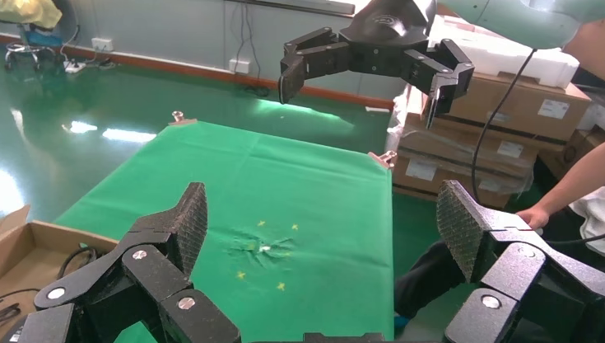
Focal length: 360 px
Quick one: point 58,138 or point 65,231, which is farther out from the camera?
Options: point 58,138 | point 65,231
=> point 58,138
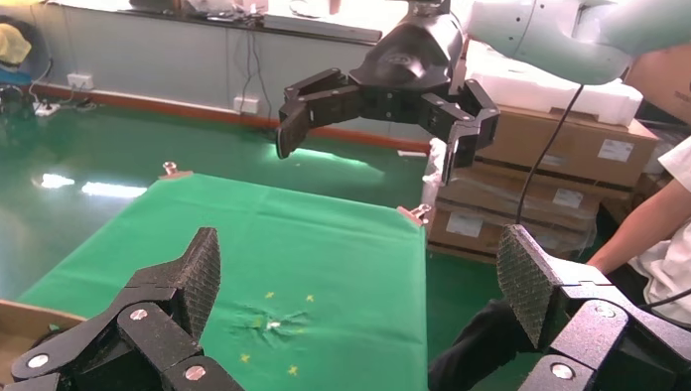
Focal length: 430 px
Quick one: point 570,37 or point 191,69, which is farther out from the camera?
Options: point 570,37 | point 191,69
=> point 191,69
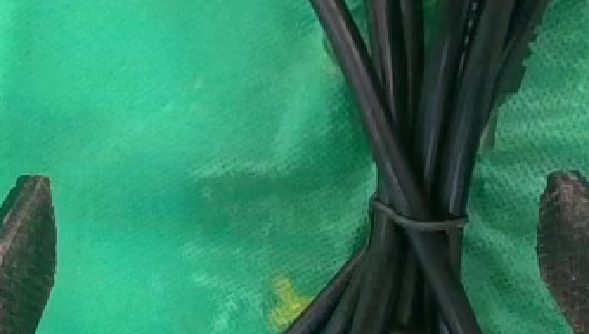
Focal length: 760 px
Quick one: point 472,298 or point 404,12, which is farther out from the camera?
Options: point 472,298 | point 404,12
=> point 472,298
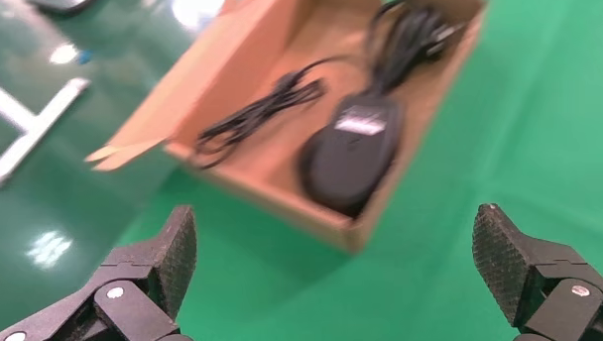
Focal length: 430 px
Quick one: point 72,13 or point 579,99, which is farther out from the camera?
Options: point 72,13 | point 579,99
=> point 72,13
